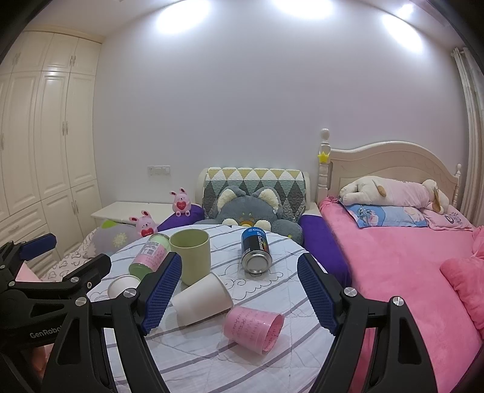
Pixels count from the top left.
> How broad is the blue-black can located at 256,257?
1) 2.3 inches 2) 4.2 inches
1)
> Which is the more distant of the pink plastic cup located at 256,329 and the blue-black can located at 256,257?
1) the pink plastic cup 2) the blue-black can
2)
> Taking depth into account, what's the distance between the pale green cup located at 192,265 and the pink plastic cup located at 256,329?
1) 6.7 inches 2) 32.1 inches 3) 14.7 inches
1)
